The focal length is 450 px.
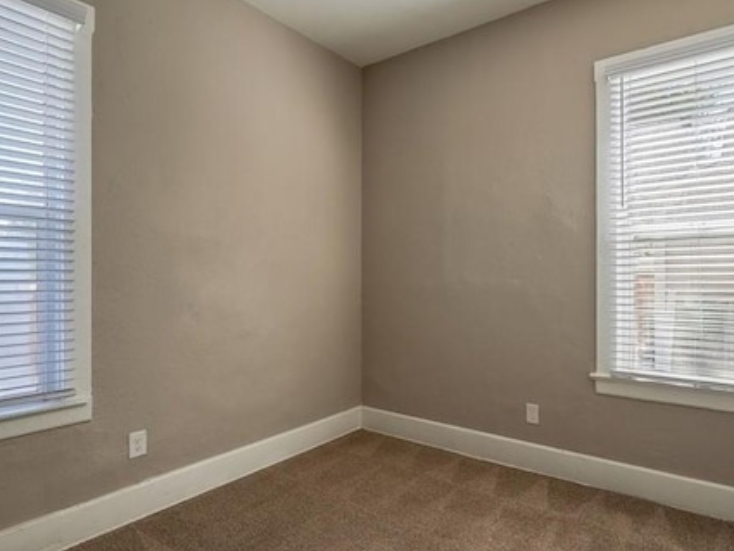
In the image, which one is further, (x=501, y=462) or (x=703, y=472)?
(x=501, y=462)

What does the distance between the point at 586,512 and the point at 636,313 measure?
3.32ft

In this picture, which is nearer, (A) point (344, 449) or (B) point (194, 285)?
(B) point (194, 285)

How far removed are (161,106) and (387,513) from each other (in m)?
2.26

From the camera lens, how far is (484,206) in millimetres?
2800

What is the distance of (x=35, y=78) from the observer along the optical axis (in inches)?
76.5

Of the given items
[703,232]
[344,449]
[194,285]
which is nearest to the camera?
[703,232]

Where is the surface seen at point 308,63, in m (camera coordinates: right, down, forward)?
(-0.37, -1.41, 3.06)

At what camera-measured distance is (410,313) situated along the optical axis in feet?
10.4

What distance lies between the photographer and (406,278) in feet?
10.5

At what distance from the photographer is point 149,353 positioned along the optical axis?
2.26m

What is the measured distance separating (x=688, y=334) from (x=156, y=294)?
102 inches

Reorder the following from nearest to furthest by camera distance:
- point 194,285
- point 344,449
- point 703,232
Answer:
point 703,232, point 194,285, point 344,449

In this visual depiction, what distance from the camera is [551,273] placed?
8.28 ft

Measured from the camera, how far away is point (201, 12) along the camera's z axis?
2.47 metres

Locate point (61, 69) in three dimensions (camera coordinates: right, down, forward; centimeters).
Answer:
(-125, -85, 201)

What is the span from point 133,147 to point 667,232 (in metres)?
2.59

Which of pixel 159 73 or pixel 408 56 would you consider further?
pixel 408 56

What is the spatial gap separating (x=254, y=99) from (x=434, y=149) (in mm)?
1165

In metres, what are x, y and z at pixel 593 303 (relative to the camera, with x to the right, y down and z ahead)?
(1.24, 0.15, 2.35)

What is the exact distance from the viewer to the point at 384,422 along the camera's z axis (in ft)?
10.7

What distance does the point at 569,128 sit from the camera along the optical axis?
245 cm

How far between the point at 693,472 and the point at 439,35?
2.91 meters
